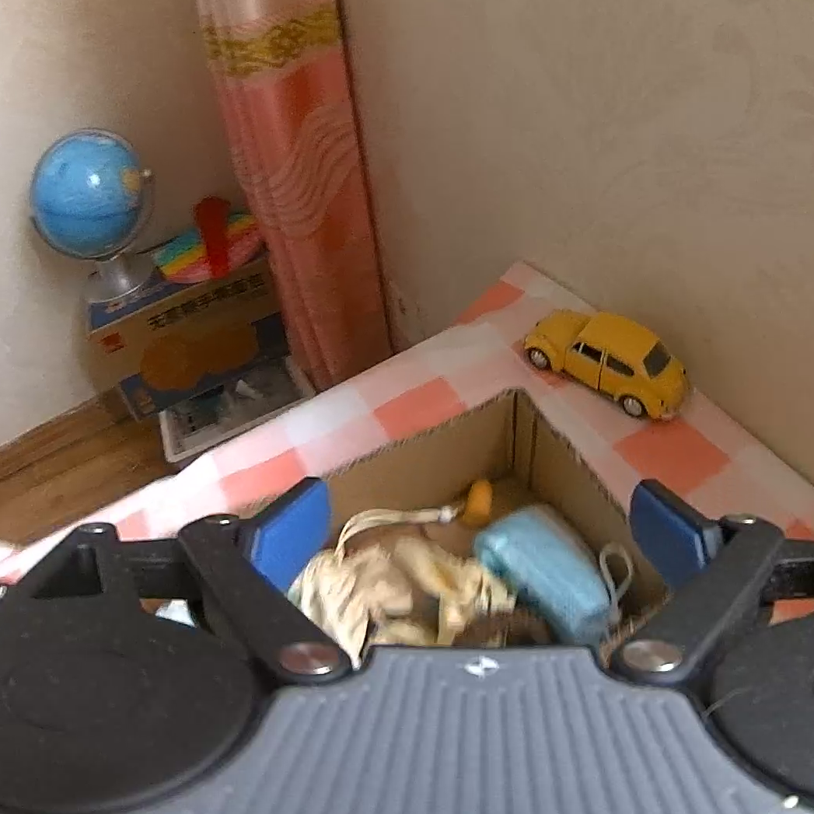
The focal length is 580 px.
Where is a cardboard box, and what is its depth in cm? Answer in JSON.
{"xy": [169, 342], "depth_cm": 86.1}
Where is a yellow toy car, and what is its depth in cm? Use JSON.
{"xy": [606, 352], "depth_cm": 36.1}
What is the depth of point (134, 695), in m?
0.047
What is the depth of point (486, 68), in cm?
43.8
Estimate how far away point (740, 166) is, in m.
0.283
